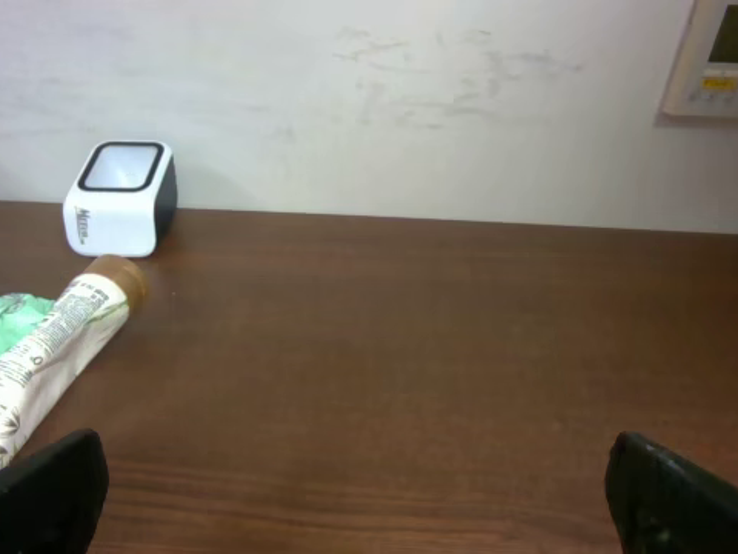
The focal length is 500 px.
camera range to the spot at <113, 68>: 544 mm
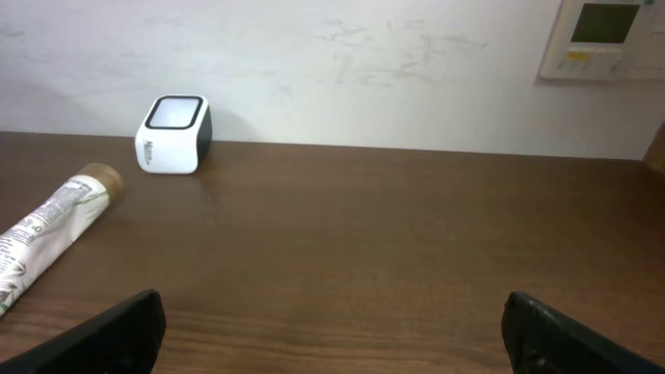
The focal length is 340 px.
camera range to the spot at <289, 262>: 353 mm
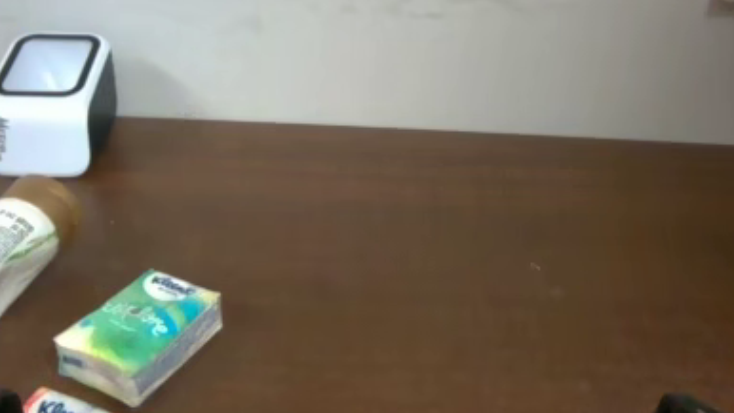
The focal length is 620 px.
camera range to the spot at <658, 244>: 473 mm
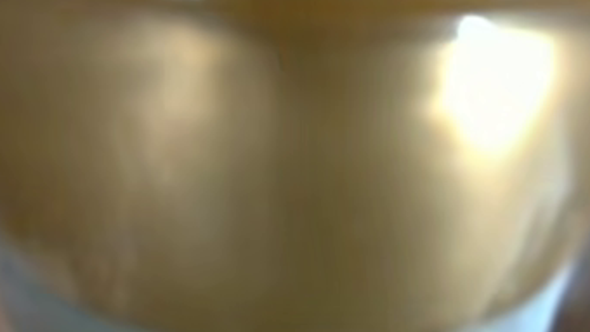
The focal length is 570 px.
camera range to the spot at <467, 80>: 277 mm
